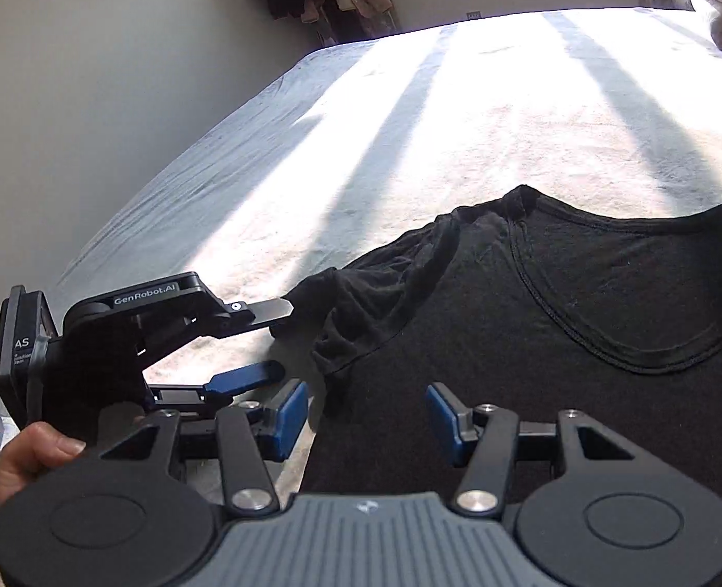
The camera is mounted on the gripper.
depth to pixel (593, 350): 18.9 cm
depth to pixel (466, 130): 43.6 cm
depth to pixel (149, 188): 93.4 cm
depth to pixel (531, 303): 22.8 cm
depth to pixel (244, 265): 41.2 cm
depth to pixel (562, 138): 34.8 cm
